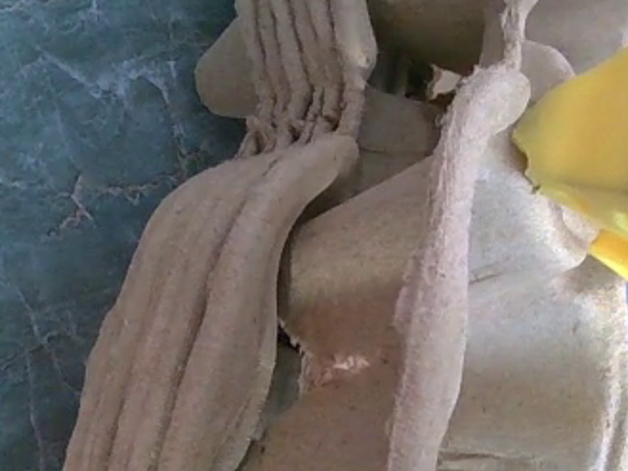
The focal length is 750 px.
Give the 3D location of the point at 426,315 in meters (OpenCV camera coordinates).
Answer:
(0.013, 0.009, 0.085)

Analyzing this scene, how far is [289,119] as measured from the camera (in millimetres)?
159

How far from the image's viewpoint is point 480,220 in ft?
0.426

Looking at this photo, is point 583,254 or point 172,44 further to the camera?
point 172,44

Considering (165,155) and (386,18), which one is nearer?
(386,18)

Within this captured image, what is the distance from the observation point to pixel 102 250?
6.87 inches

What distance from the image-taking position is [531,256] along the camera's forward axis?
0.455ft

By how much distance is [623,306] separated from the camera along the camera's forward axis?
15.9 cm

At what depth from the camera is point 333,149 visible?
0.132m

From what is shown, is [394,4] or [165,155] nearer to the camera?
[394,4]

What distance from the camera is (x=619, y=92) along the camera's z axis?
11.4cm

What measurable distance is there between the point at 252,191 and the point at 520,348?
0.067m

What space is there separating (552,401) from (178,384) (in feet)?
0.265

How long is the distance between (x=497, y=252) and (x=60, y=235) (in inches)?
3.72

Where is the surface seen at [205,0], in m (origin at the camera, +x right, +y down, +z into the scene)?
(-0.029, -0.063, 0.207)

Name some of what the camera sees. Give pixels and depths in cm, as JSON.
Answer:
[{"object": "carriers", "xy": [317, 311], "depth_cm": 11.8}]

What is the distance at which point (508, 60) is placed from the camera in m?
0.119

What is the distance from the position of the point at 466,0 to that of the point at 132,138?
8.8 cm
